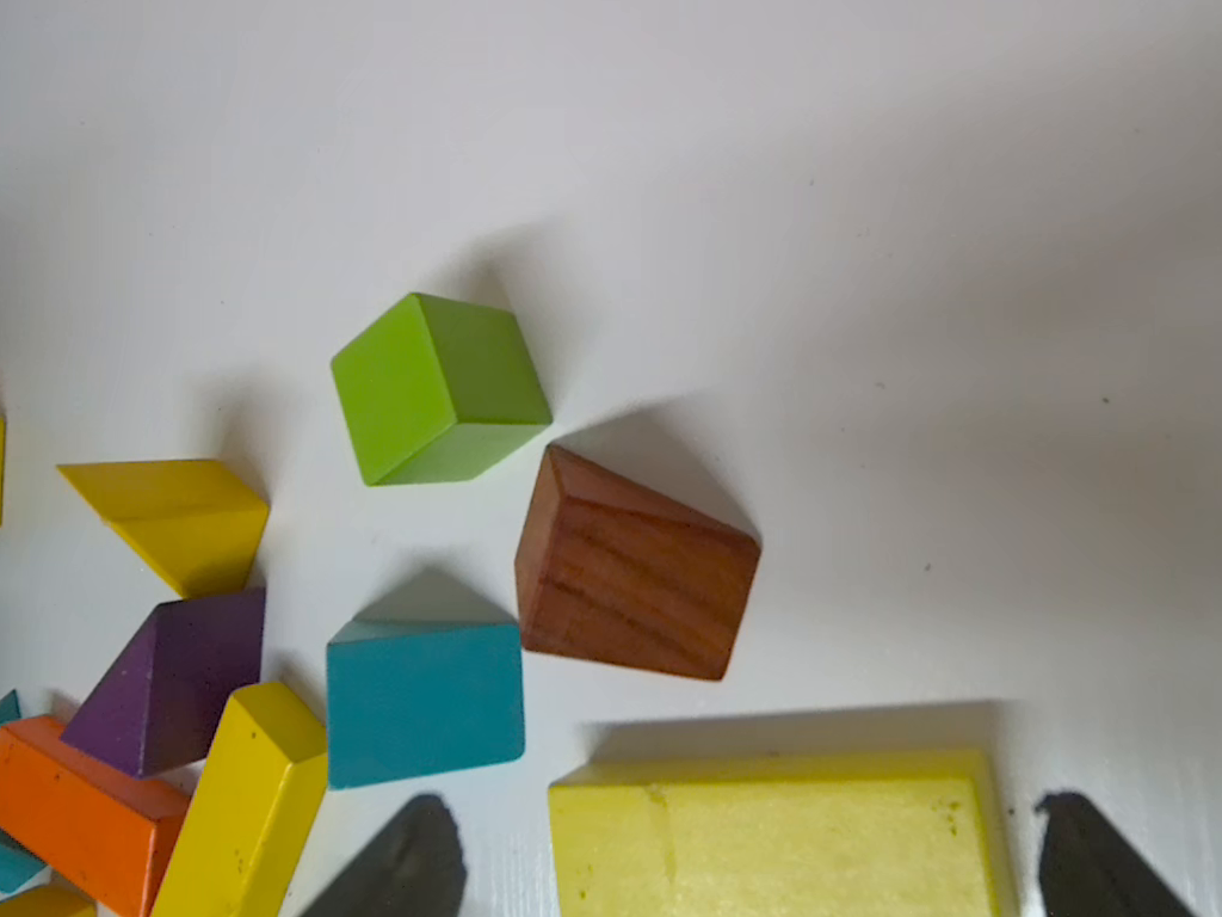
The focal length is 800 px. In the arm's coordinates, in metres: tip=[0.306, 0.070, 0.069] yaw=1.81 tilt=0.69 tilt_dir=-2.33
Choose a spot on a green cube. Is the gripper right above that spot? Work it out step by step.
Green cube: at (434, 381)
Where the gripper would land: (875, 709)
Offset right in the image ≈ -0.082 m
Offset up in the image ≈ 0.059 m
Image right, in the arm's axes = (cos(yaw), sin(yaw)) = (cos(1.81), sin(1.81)) = (-0.237, 0.972)
Image up, in the arm's axes = (-sin(yaw), cos(yaw)) = (-0.972, -0.237)
Move = offset right × image right + offset up × image up = -0.082 × (-0.237, 0.972) + 0.059 × (-0.972, -0.237) = (-0.038, -0.094) m
New position = tip + move = (0.306, 0.070) + (-0.038, -0.094) = (0.268, -0.024) m
Length of the move = √((-0.038)² + (-0.094)²) = 0.101 m
Lined up (within 0.02 m)? 0.101 ≥ 0.02, so no
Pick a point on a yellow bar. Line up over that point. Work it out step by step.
Yellow bar: at (808, 859)
Where the gripper would land: (875, 709)
Offset right in the image ≈ -0.008 m
Offset up in the image ≈ -0.022 m
Image right, in the arm's axes = (cos(yaw), sin(yaw)) = (cos(1.81), sin(1.81)) = (-0.237, 0.972)
Image up, in the arm's axes = (-sin(yaw), cos(yaw)) = (-0.972, -0.237)
Move = offset right × image right + offset up × image up = -0.008 × (-0.237, 0.972) + (-0.022) × (-0.972, -0.237) = (0.023, -0.003) m
New position = tip + move = (0.306, 0.070) + (0.023, -0.003) = (0.329, 0.067) m
Length of the move = √(0.023² + (-0.003)²) = 0.023 m
Lined up before the move (within 0.02 m)? 0.023 ≥ 0.02, so no
